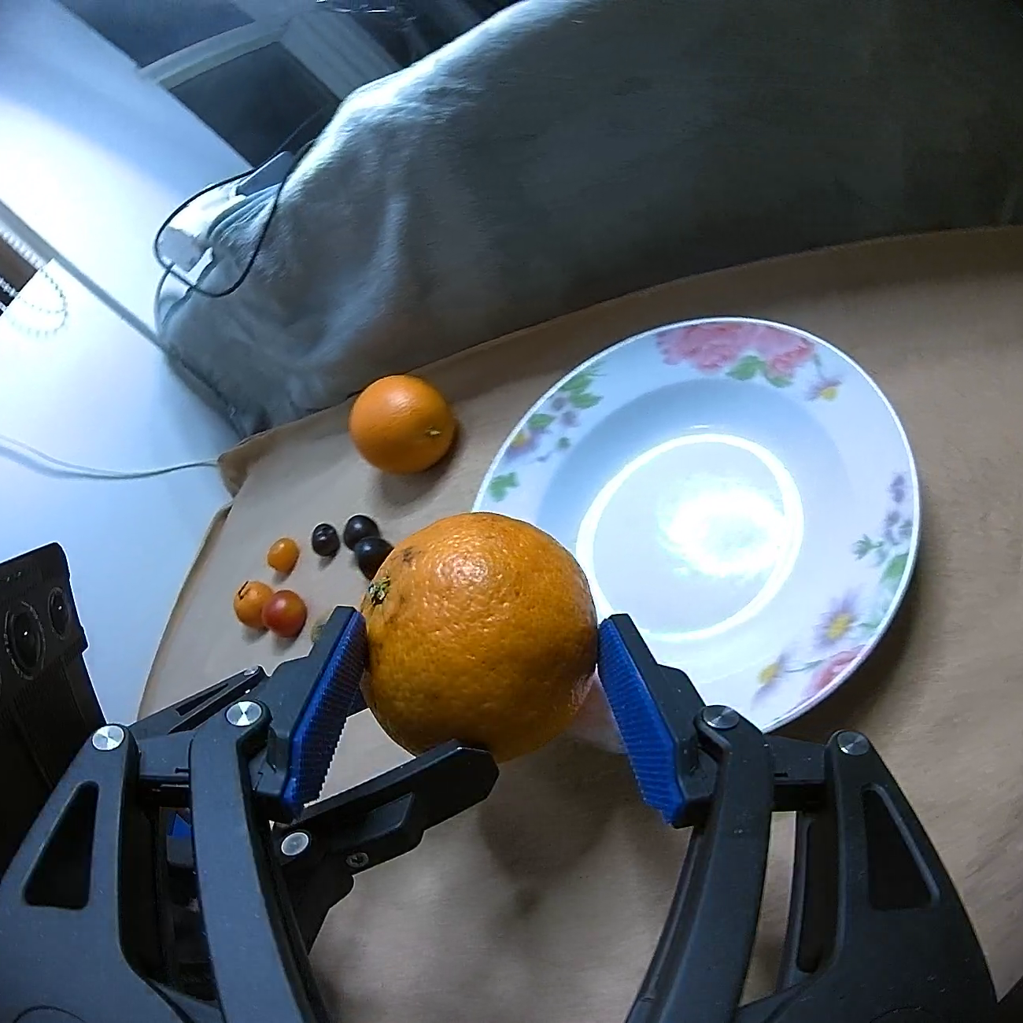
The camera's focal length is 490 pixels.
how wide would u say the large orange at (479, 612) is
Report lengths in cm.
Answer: 6 cm
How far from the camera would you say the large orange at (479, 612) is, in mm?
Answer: 105 mm
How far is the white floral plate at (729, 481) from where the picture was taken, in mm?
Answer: 176 mm
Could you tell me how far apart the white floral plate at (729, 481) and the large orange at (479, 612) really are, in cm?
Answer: 13 cm
